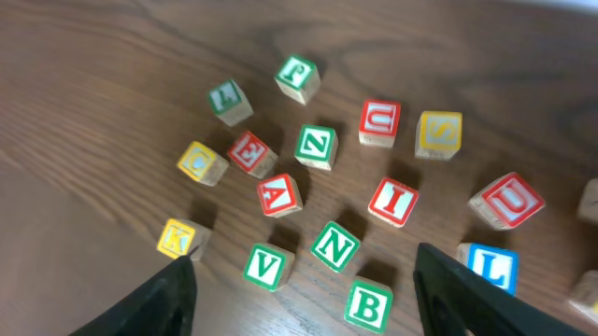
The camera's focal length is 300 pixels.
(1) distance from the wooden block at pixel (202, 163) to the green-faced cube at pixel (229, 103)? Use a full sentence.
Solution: The segment joining the wooden block at pixel (202, 163) and the green-faced cube at pixel (229, 103) has a length of 6.3 centimetres.
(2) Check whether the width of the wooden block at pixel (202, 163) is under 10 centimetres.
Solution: Yes.
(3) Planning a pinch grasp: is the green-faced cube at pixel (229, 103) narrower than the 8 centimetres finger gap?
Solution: Yes.
